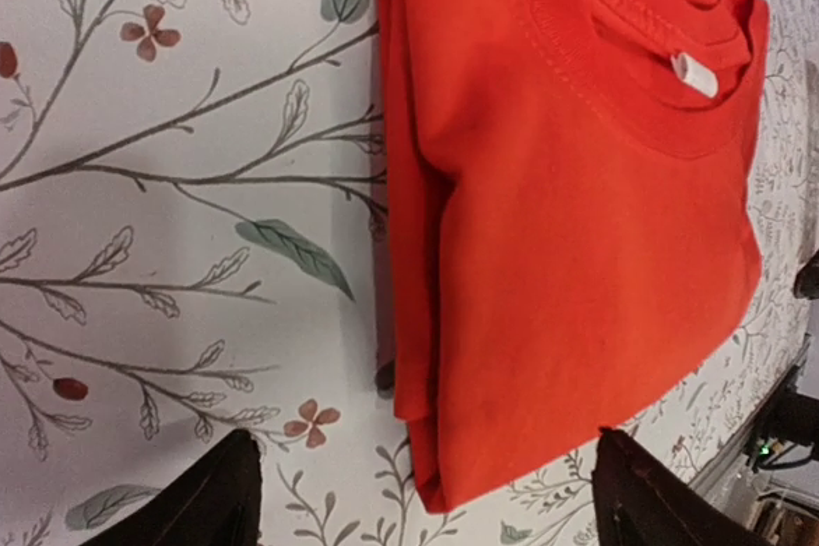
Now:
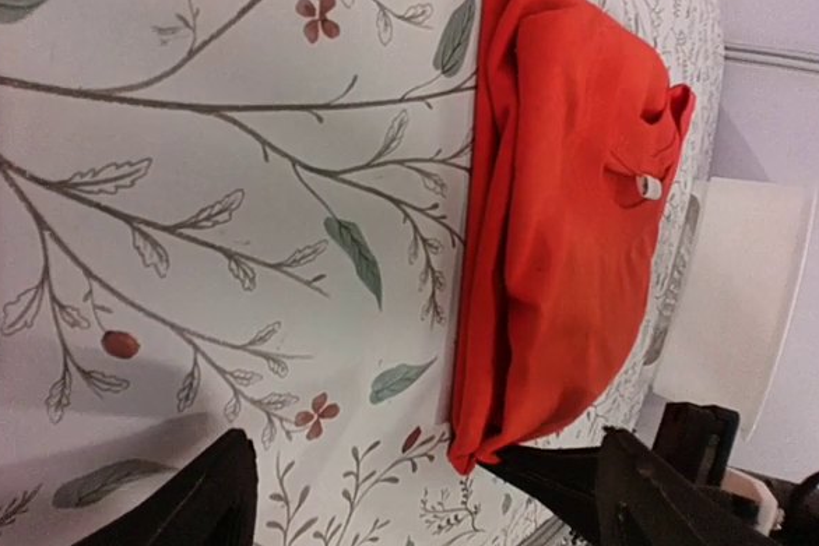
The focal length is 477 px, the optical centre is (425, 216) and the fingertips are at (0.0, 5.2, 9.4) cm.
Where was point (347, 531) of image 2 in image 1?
[407, 529]
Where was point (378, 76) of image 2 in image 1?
[247, 58]
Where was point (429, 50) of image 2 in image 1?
[311, 4]
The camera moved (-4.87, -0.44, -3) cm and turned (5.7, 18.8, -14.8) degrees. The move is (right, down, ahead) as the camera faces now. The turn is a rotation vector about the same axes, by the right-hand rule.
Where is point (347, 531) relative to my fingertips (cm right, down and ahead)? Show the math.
Match in image 1: (407, 529)
Lens distortion: significant, but it mostly cancels in the depth
Without the rotation = (407, 529) rotated by (-5.7, -18.8, 14.8) degrees = (130, 600)
Disparity in x = 130 - 347 = -217 px
Pixels from centre = 130 - 425 = -295 px
Depth = (focal length * move right - pixels from centre * move ahead) / disparity = (477 * (-4.87) - (-295) * (-3)) / (-217) = (-2322.99 - 885) / (-217) = -3207.99 / (-217) = 14.8 cm
Right of the camera ~ -2.9 cm
Down from the camera ~ 11.7 cm
From the fingertips = (right, down, depth) - fingertips = (-2.9, 11.7, 14.8) - (0.0, 5.2, 9.4) = (-2.9, 6.5, 5.4) cm
Would the fingertips close on that exact spot? no
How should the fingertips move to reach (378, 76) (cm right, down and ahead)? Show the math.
Match in image 1: (247, 58)
Lens distortion: significant, but it mostly cancels in the depth
Without the rotation = (247, 58) rotated by (-5.7, -18.8, 14.8) degrees = (101, 18)
Disparity in x = 101 - 378 = -277 px
Pixels from centre = 101 - 425 = -324 px
Depth = (focal length * move right - pixels from centre * move ahead) / disparity = (477 * (-4.87) - (-324) * (-3)) / (-277) = (-2322.99 - 972) / (-277) = -3294.99 / (-277) = 11.9 cm
Right of the camera = (x - centre x) * depth / focal length = (378 - 425) * 11.9 / 477 = -1.2 cm
Down from the camera = (y - centre y) * depth / focal length = (76 - 216) * 11.9 / 477 = -3.5 cm
From the fingertips = (right, down, depth) - fingertips = (-1.2, -3.5, 11.9) - (0.0, 5.2, 9.4) = (-1.2, -8.7, 2.5) cm
Would the fingertips close on that exact spot? no
